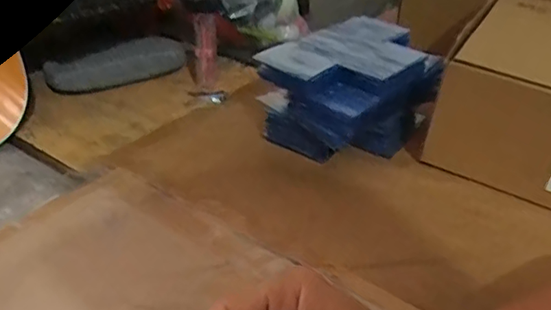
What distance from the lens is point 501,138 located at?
45.6cm

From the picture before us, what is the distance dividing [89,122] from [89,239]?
0.649ft

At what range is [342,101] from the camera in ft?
1.567

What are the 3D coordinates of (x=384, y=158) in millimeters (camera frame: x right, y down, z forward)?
(106, 4, 513)

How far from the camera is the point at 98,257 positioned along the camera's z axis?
14.96 inches

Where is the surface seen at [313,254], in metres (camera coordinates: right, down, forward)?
(0.028, 0.073, 0.390)

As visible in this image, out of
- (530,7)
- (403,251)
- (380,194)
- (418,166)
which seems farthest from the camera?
(530,7)

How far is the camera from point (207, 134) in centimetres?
54.5

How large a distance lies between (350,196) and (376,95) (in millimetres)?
101

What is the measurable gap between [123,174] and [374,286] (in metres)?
0.238

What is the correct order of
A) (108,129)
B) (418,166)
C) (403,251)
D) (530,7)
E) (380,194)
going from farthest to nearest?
(530,7) > (108,129) > (418,166) > (380,194) > (403,251)

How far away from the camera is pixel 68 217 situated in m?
0.417

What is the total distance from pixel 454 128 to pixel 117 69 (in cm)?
38.4

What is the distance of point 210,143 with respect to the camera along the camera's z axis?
52.7 centimetres

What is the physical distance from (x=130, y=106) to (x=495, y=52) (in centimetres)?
48.9

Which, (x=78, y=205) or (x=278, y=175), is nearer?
(x=78, y=205)

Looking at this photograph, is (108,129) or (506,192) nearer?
(506,192)

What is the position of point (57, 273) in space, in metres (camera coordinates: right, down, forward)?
(-0.146, 0.080, 0.365)

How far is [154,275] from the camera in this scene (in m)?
0.368

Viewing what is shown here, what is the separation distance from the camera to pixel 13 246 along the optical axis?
38.4cm

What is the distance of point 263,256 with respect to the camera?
1.272ft

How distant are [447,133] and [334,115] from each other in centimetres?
10.6

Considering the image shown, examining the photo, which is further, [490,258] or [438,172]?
[438,172]
